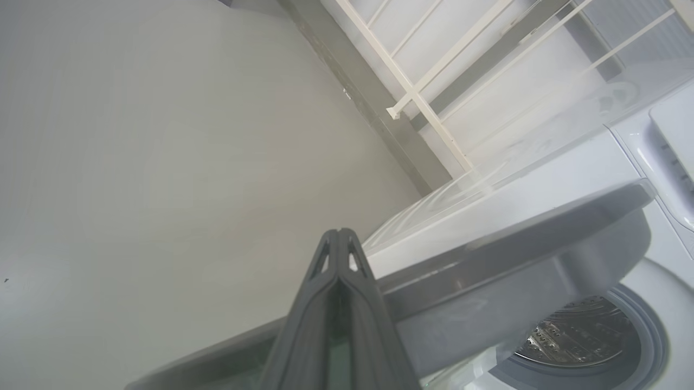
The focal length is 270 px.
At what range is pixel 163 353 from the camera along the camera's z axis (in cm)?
40.8

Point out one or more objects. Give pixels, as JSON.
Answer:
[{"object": "white railing", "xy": [412, 92]}]

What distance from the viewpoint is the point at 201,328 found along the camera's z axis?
0.450 meters

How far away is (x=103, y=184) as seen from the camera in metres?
0.425
